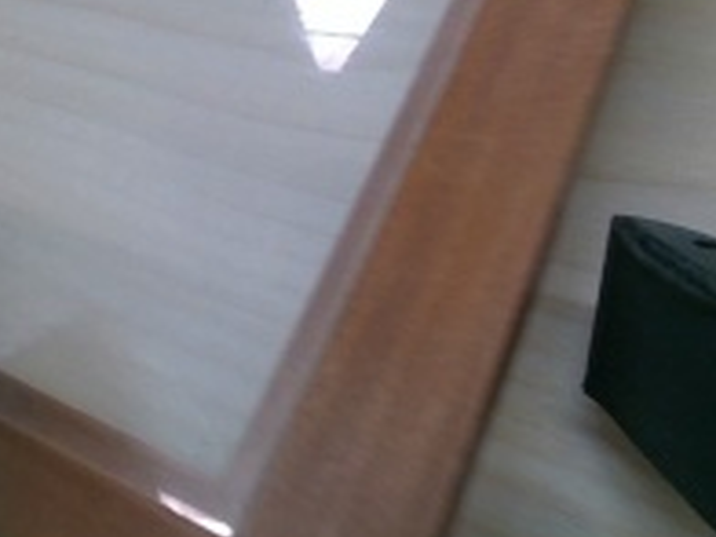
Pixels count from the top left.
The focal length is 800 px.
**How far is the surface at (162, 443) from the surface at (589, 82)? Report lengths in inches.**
3.5 in.

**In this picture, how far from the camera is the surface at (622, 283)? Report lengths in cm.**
9.0 cm.

